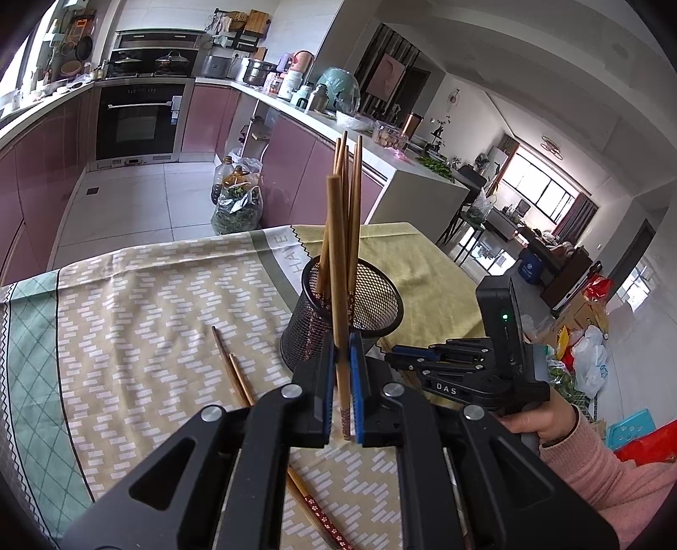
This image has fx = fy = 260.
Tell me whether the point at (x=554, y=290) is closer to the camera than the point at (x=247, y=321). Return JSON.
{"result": false}
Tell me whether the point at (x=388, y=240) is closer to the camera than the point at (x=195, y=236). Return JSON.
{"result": true}
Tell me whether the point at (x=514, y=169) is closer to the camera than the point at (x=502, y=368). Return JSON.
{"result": false}
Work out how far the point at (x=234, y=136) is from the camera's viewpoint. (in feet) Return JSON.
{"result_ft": 5.6}
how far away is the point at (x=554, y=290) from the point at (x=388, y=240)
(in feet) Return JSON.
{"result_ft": 12.2}
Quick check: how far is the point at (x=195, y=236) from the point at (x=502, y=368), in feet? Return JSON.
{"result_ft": 5.1}
